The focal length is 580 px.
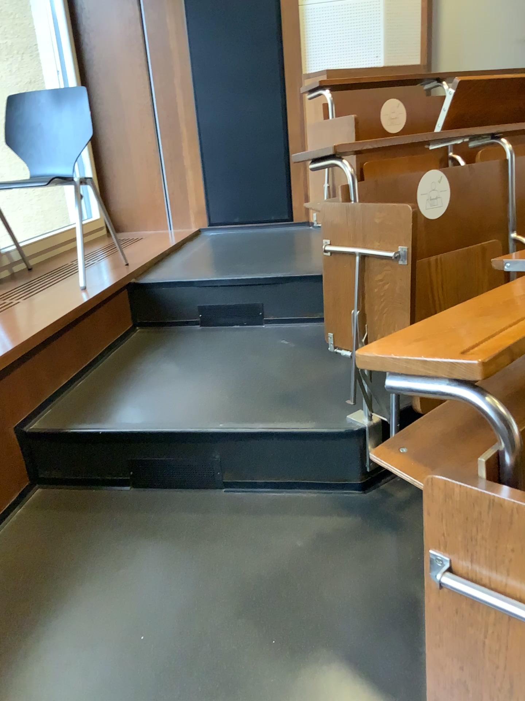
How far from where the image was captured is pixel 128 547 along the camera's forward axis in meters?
1.59

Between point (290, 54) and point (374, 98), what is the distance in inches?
41.6

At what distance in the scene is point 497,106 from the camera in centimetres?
193

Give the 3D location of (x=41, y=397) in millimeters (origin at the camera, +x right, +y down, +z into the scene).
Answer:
(-750, 184, 1983)

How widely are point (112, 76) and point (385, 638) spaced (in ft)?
11.5

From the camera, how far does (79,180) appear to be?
2539 mm

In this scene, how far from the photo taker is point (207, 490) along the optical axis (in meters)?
1.83

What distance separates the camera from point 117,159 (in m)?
3.82

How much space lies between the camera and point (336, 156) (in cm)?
229

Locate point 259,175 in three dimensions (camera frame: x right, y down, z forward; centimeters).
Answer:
(-1, -107, 372)

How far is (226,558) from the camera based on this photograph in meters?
1.52

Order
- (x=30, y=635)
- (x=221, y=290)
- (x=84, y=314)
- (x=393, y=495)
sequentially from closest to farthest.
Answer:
(x=30, y=635) < (x=393, y=495) < (x=84, y=314) < (x=221, y=290)

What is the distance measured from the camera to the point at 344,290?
1.61m

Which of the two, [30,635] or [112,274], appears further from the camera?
[112,274]

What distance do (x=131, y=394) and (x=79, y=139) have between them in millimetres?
1135

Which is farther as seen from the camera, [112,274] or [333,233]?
[112,274]

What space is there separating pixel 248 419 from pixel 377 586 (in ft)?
2.06

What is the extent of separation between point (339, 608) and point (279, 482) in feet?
1.70

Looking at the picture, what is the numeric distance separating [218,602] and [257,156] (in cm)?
292

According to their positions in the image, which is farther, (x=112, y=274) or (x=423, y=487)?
(x=112, y=274)

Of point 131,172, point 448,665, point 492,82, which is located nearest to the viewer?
point 448,665

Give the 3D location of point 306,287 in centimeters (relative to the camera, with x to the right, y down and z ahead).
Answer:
(20, -25, 262)

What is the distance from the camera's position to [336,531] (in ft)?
5.23
